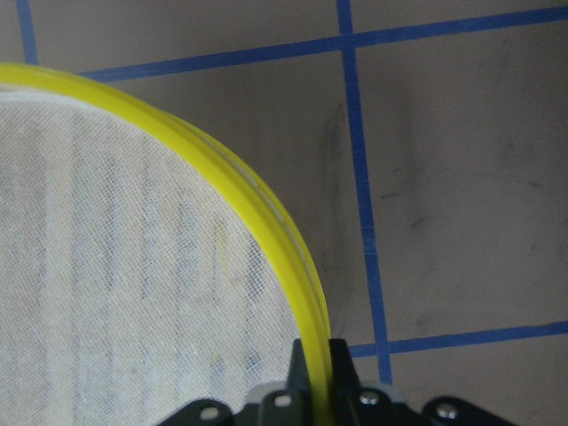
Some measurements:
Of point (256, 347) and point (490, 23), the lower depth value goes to point (256, 347).
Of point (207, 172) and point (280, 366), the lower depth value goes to point (207, 172).
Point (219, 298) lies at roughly 15.5 centimetres from the camera.
